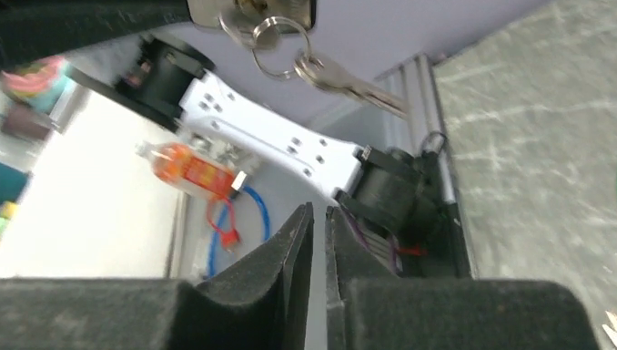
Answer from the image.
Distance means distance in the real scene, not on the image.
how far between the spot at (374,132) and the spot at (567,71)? My estimate is 28.4 centimeters.
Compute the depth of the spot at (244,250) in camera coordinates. Roughly 74.0 centimeters from the viewpoint.
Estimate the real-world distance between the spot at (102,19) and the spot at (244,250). About 64.4 centimeters.
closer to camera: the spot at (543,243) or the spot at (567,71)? Looks like the spot at (543,243).
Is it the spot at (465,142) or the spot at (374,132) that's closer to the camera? The spot at (465,142) is closest.
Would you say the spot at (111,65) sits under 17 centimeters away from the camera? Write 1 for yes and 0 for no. 0
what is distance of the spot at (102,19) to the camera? Close to 12.5 centimeters.
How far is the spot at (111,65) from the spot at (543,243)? It comes to 46.3 centimeters.
